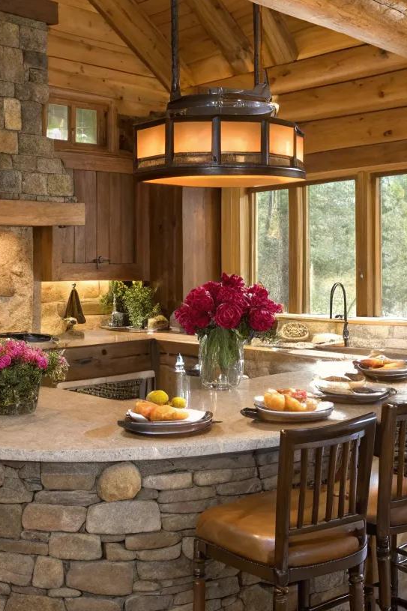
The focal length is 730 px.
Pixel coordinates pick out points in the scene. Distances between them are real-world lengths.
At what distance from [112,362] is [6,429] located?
12.1 feet

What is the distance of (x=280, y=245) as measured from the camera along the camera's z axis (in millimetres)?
7075

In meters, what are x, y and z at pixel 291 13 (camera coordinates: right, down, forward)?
(0.50, -1.64, 4.01)

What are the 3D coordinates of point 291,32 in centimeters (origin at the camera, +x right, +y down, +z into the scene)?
(78, -243, 638)

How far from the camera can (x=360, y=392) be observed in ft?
10.9

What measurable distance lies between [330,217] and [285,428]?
415 centimetres

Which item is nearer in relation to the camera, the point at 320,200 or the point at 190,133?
the point at 190,133

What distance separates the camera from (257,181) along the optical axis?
3487 mm

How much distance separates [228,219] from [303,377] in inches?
146

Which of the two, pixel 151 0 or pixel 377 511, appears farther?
pixel 151 0

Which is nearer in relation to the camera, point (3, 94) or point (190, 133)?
point (190, 133)

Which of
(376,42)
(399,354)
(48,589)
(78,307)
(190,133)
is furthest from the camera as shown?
(78,307)

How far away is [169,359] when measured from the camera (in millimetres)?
6623

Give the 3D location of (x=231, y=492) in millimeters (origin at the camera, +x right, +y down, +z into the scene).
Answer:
(103, 698, 2783)

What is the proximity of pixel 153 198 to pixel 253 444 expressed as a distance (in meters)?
5.00

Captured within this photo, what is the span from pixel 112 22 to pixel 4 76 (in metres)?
1.62

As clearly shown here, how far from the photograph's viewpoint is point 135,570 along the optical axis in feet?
8.51

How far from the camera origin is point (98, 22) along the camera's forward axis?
6785mm

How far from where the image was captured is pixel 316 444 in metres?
2.30

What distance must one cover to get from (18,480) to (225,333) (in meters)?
1.33

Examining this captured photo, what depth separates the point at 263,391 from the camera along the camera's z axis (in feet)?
11.5

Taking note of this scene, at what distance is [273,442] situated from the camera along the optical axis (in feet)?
8.87

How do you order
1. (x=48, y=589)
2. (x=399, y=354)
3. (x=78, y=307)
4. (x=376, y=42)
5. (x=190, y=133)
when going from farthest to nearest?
1. (x=78, y=307)
2. (x=399, y=354)
3. (x=376, y=42)
4. (x=190, y=133)
5. (x=48, y=589)
